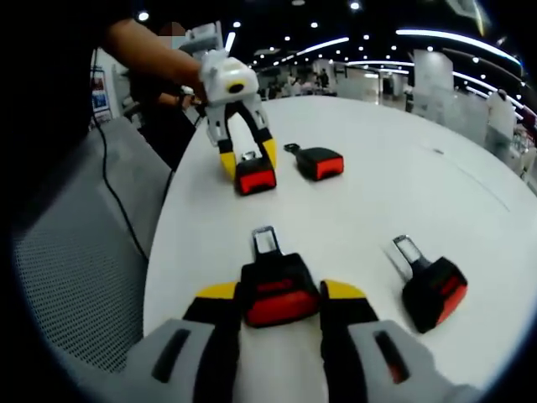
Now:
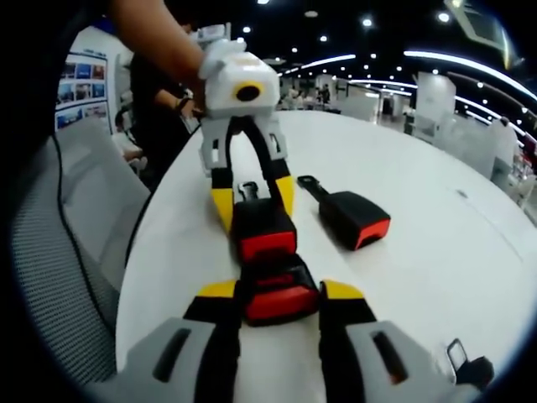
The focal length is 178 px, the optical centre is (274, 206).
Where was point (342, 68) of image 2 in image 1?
[338, 51]
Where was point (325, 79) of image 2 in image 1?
[322, 63]
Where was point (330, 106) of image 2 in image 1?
[329, 89]
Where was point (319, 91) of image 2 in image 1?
[317, 76]
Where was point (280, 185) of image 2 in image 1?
[266, 145]
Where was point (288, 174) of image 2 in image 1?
[270, 137]
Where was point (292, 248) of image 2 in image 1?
[272, 177]
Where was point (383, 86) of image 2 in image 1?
[381, 66]
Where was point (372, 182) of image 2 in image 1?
[347, 144]
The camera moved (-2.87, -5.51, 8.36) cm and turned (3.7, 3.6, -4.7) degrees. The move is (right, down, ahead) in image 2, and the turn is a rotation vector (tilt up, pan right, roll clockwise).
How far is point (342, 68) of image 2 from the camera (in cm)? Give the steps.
In image 1: (338, 51)
Lens distortion: too large to triangulate
Depth ≈ 436.1 cm
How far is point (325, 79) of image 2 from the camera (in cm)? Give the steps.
In image 1: (322, 63)
Lens distortion: too large to triangulate
Depth ≈ 463.6 cm
